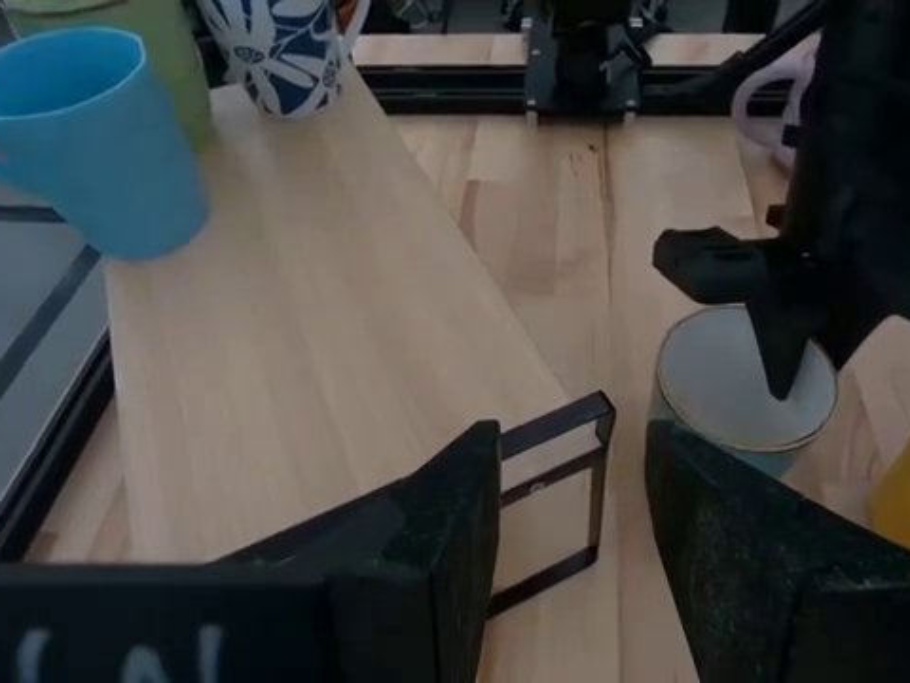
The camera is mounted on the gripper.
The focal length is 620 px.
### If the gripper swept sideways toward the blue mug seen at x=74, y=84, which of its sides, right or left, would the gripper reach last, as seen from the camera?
Left.

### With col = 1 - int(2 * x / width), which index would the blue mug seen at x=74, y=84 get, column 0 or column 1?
Column 1.

